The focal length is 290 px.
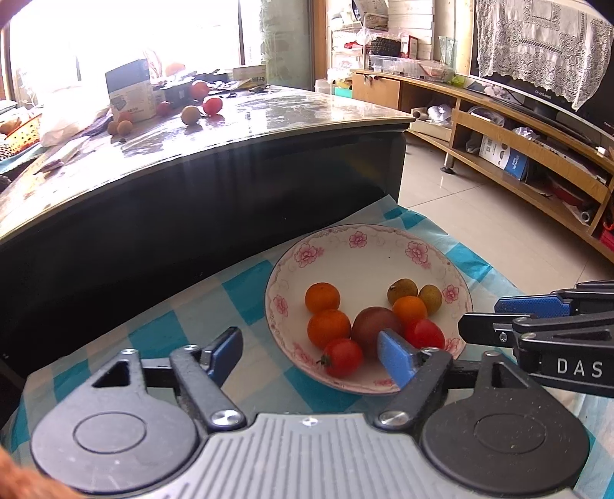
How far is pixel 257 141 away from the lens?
0.230 metres

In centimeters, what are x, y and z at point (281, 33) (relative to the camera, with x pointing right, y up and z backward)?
(-25.7, 216.2, -198.6)

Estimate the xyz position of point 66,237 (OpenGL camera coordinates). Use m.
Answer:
(-0.216, 0.026, -0.184)

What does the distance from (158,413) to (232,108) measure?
426 millimetres

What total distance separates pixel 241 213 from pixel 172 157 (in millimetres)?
92

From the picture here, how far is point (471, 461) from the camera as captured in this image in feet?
0.128

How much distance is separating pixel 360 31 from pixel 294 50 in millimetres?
1070

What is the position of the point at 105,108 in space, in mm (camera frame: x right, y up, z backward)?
(-577, 447, -559)

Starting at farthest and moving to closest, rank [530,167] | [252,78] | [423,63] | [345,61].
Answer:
1. [345,61]
2. [423,63]
3. [530,167]
4. [252,78]

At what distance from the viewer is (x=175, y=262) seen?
0.869 ft

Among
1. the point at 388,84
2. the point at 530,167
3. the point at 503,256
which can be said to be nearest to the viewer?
the point at 503,256

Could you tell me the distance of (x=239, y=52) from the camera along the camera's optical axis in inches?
75.05

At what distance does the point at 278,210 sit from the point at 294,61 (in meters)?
2.697

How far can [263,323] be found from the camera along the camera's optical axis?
259 mm

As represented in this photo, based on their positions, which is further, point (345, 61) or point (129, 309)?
point (345, 61)

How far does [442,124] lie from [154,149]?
4.304 feet

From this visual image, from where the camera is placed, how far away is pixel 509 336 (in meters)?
0.120

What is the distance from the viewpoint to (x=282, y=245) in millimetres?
322

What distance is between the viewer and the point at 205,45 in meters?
1.783

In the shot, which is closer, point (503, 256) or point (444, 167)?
point (503, 256)

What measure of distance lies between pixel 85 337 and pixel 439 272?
39.6 centimetres

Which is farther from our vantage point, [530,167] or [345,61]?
[345,61]

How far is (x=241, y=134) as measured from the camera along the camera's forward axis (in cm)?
23.4
